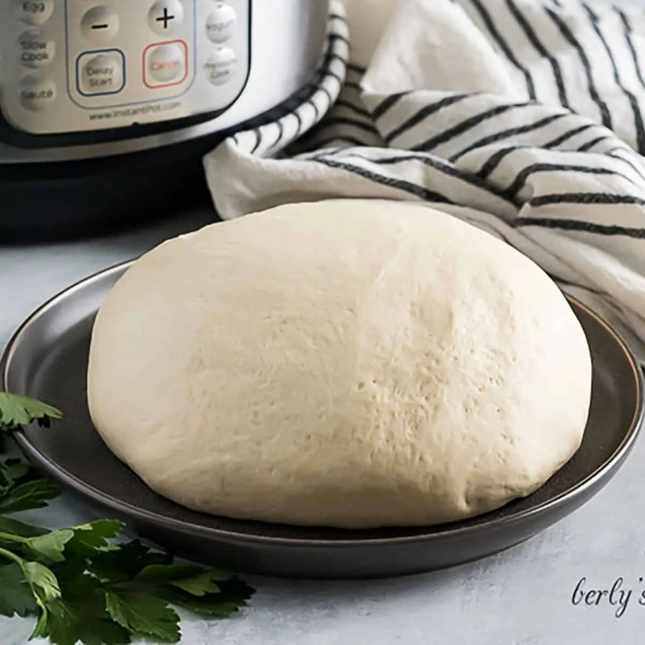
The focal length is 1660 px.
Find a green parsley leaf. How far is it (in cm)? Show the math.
Position in the image: (186, 577)
Opposite edges: (138, 573), (229, 578)
Size in the image = √((229 − 138)² + (578 − 573)²) = 91 px
Real size ≈ 3.6 cm
Depth = focal length × real size ÷ size in the image = 1660 × 3.6 ÷ 91 = 65.7 cm
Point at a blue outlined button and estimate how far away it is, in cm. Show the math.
Position in the image: (100, 72)
Opposite edges: (76, 83), (124, 62)
Size in the image = √((124 − 76)² + (83 − 62)²) = 52 px
Real size ≈ 2.6 cm
Depth = focal length × real size ÷ size in the image = 1660 × 2.6 ÷ 52 = 83.0 cm
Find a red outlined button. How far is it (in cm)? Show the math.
Position in the image: (165, 64)
Opposite edges: (145, 86), (184, 42)
Size in the image = √((184 − 145)² + (86 − 42)²) = 59 px
Real size ≈ 2.9 cm
Depth = focal length × real size ÷ size in the image = 1660 × 2.9 ÷ 59 = 81.6 cm
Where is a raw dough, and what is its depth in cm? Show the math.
Position in the image: (339, 366)
Opposite edges: (92, 362), (587, 374)
Size in the image = √((587 − 92)² + (374 − 362)²) = 495 px
Real size ≈ 20.0 cm
Depth = focal length × real size ÷ size in the image = 1660 × 20.0 ÷ 495 = 67.1 cm
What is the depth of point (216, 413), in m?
0.660
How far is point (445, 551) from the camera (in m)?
0.640
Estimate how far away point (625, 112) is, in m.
0.953
